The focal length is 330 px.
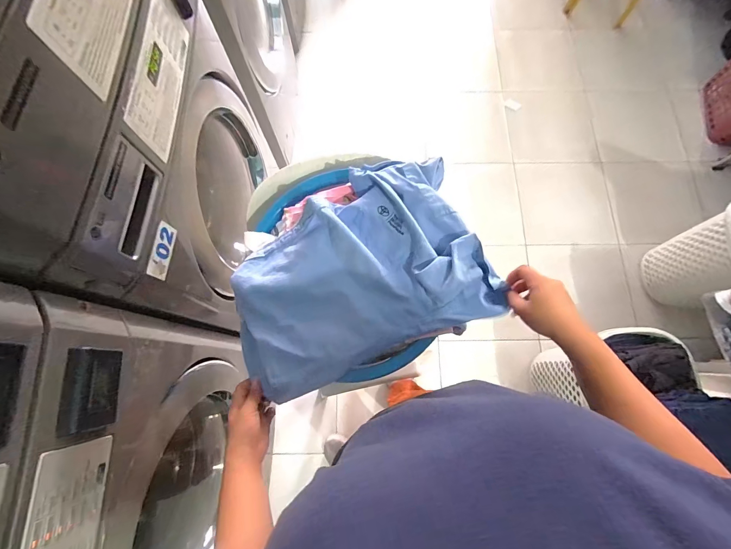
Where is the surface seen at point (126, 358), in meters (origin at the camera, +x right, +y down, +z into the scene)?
(-0.348, 0.122, 0.487)

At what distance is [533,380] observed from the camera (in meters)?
1.244

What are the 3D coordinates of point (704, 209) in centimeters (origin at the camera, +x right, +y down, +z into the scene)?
(139.2, -26.9, 137.3)

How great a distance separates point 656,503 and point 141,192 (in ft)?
2.103

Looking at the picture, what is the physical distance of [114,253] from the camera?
46.5 centimetres

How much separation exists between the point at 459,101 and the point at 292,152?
2.634 ft

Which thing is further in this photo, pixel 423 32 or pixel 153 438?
pixel 423 32

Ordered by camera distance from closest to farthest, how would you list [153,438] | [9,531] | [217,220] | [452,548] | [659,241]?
[452,548]
[9,531]
[153,438]
[217,220]
[659,241]

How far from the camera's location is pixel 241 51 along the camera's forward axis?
918 millimetres

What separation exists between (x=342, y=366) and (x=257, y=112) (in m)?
0.870

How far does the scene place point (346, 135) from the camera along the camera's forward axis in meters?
1.618

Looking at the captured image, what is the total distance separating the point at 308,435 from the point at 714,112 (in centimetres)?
218.9

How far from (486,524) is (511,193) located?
4.864 ft

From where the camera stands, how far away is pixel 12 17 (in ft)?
1.042

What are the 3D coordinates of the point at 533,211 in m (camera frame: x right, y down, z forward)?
(0.752, -0.281, 1.501)

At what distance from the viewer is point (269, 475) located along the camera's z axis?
1.151m

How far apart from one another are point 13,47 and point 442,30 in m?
1.836

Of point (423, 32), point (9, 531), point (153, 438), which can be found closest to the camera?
point (9, 531)

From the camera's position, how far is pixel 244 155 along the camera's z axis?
990 mm

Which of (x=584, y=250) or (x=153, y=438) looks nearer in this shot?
(x=153, y=438)

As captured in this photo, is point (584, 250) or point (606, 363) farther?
point (584, 250)

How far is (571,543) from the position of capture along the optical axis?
0.171 metres

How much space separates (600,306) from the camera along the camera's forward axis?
1384 millimetres
